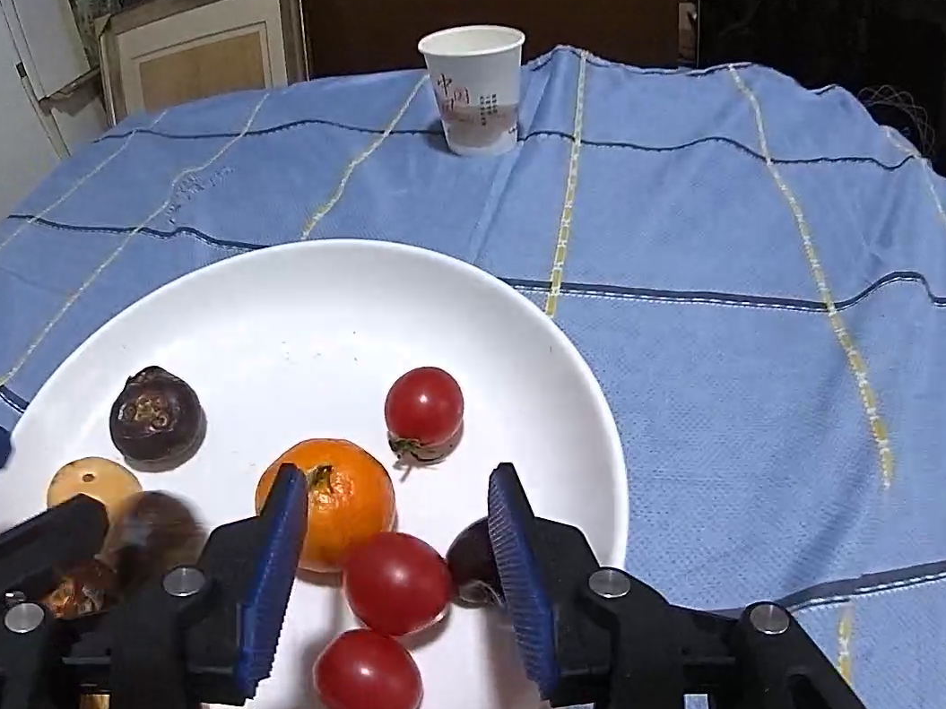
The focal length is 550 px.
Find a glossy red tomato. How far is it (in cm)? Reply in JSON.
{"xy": [423, 402], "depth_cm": 19.3}
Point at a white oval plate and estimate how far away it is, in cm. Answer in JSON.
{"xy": [294, 341], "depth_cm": 25.4}
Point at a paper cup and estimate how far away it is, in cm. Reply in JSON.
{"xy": [473, 62], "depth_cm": 32.2}
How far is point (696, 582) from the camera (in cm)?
15.8
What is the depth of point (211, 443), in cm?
22.7
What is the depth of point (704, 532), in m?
0.17
